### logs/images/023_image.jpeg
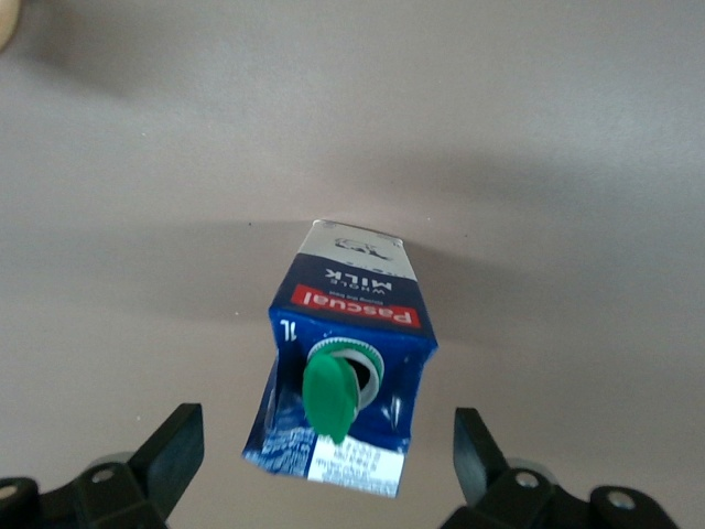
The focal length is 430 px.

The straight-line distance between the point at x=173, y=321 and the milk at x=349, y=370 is 274 millimetres.
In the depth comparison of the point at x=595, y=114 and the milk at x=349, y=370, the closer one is the milk at x=349, y=370.
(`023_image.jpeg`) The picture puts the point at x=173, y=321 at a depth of 378 millimetres.
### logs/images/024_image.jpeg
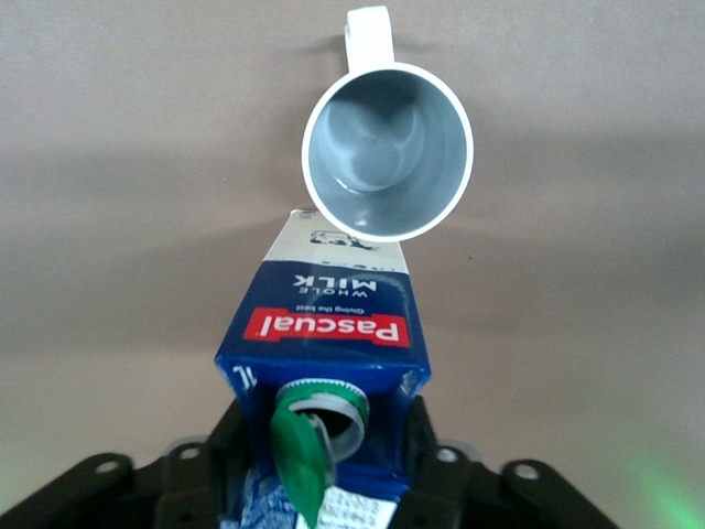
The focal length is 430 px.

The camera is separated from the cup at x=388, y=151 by 277 millimetres.
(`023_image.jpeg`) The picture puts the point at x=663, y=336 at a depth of 381 millimetres.
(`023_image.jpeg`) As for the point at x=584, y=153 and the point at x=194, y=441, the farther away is the point at x=584, y=153.
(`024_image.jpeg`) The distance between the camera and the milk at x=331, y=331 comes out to 144 millimetres.
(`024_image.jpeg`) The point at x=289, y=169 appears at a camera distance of 291 millimetres.
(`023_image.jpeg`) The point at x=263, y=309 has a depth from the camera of 374 millimetres.
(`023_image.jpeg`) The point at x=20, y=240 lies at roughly 356 millimetres from the camera.
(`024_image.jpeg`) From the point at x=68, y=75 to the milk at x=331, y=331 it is 251 millimetres.
